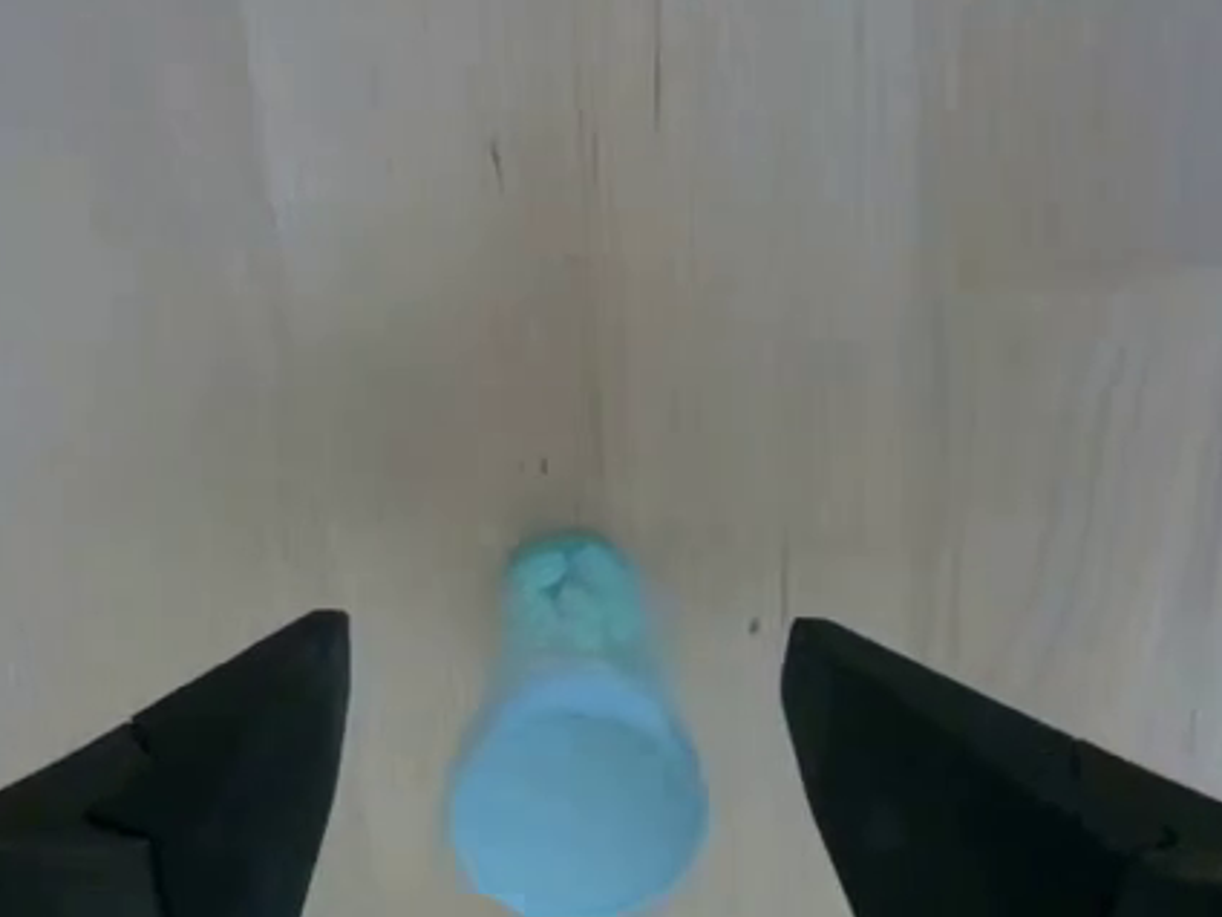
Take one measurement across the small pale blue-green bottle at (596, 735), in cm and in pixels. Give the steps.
Real span ≈ 2.2 cm
Edges: (484, 707), (700, 761)
Span in the image = sqrt((700 - 484)^2 + (761 - 707)^2) = 223 px
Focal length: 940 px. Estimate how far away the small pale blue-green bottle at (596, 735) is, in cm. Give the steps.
Distance from the camera = focal length * real span / span in the image = 940 * 2.2 / 223 = 9.3 cm
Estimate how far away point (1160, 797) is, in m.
0.062
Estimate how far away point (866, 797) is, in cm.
8.5
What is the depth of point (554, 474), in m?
0.145
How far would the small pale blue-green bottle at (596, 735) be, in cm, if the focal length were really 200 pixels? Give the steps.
Distance from the camera = focal length * real span / span in the image = 200 * 2.2 / 223 = 2.0 cm
